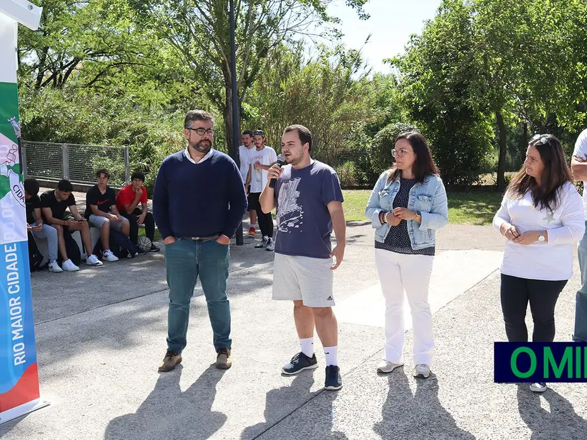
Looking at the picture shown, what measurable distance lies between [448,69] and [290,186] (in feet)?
55.8

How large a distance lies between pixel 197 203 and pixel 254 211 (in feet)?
22.3

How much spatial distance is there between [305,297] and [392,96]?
2088 cm

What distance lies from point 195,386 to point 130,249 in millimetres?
5846

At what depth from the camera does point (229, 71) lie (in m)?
14.8

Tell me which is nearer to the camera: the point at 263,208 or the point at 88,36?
the point at 263,208

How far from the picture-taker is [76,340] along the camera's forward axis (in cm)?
597

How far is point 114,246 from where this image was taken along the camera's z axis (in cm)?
1033

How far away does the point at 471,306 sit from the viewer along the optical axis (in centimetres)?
667

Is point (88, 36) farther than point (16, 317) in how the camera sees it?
Yes

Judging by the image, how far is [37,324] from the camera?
21.4 ft

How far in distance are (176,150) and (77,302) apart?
1364 centimetres

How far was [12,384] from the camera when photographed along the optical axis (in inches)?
172

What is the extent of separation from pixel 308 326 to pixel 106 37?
23472 mm

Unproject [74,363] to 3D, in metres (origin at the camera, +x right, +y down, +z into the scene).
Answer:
(-1.77, 1.16, 5.36)

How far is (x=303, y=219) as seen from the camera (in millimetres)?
4749

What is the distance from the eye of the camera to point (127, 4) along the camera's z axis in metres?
15.3

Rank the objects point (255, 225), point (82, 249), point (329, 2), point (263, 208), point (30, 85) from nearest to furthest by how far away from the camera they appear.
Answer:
point (263, 208)
point (82, 249)
point (255, 225)
point (329, 2)
point (30, 85)

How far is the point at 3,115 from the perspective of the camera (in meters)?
4.25

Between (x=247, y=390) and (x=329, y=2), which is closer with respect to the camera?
(x=247, y=390)

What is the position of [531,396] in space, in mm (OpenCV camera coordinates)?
(1629, 1210, 4350)

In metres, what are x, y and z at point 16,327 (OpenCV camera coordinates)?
(-1.83, 0.71, 4.41)

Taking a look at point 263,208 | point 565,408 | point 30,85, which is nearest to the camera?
point 565,408
